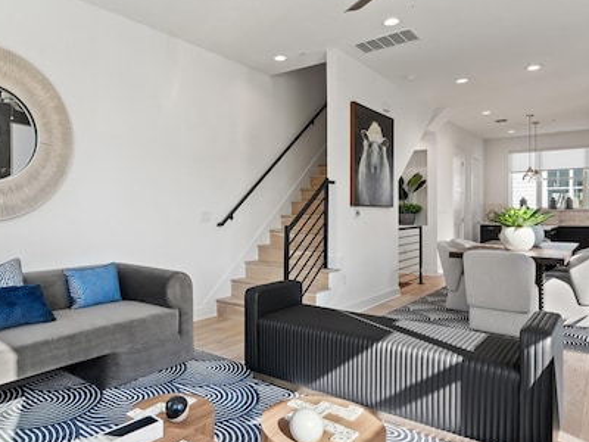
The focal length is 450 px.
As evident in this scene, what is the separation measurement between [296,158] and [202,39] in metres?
2.44

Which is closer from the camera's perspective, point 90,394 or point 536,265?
point 90,394

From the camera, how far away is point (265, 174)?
583cm

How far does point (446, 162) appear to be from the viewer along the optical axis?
30.6 ft

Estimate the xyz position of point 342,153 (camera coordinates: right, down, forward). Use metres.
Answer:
(0.53, -0.78, 5.29)

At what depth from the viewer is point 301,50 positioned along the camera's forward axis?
5047 mm

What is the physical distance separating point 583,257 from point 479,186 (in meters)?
7.31

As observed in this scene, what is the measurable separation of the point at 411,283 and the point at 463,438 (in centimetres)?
538

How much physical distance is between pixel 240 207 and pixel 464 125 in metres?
6.44

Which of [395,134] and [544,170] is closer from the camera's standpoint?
[395,134]

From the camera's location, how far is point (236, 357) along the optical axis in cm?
365

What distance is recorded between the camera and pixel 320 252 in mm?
5656

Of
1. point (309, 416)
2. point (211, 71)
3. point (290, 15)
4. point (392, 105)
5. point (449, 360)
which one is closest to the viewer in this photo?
point (309, 416)

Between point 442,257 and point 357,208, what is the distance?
3.70ft

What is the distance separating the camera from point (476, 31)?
4.62 meters

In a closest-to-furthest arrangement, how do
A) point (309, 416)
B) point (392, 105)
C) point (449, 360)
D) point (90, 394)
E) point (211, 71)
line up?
point (309, 416) → point (449, 360) → point (90, 394) → point (211, 71) → point (392, 105)

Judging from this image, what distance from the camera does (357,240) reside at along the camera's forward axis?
220 inches

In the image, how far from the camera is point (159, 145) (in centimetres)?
442

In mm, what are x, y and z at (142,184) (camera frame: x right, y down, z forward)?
(-1517, -357, 4254)

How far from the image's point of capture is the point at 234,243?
5.45 meters

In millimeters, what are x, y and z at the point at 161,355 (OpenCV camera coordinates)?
(-999, 1002, 3241)

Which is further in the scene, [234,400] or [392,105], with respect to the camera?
[392,105]

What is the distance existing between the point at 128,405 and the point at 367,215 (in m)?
3.87
